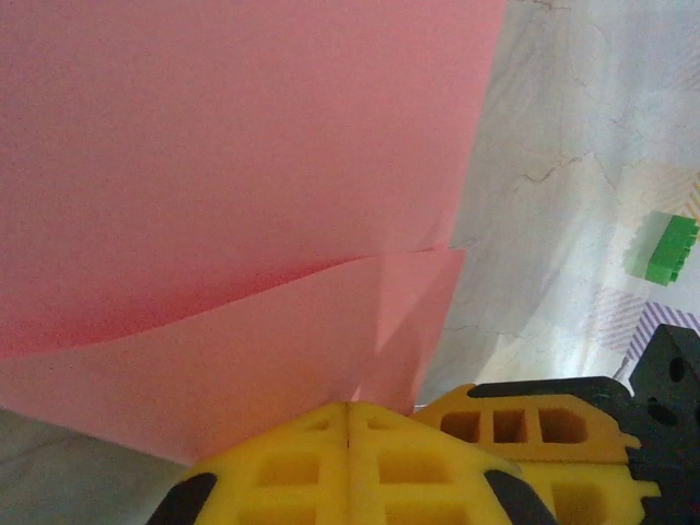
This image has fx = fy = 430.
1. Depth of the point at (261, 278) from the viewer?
approx. 7.1 cm
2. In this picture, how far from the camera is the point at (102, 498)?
approx. 6.2 cm
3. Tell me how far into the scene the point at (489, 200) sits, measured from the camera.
approx. 12.1 cm
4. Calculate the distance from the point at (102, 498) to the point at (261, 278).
approx. 4.0 cm
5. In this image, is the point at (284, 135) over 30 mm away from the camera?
yes
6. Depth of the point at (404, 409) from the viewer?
approx. 11.4 cm
